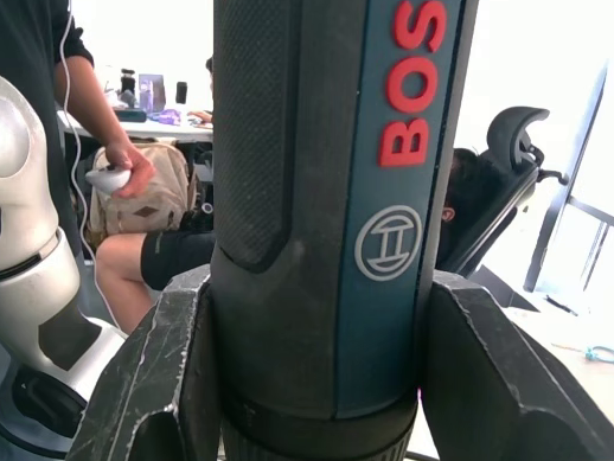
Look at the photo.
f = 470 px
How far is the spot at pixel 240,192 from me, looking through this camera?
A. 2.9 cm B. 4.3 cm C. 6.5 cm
C
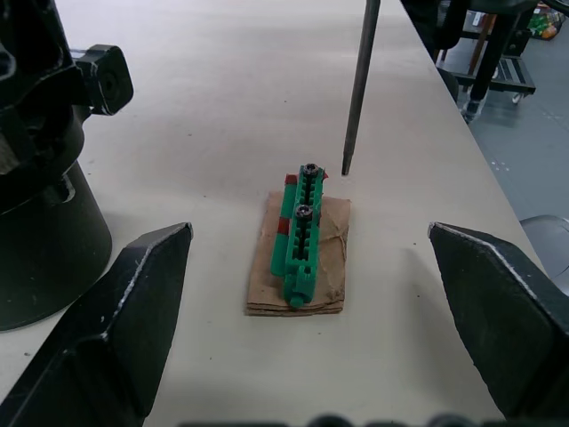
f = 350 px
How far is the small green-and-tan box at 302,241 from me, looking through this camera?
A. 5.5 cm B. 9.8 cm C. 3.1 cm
B
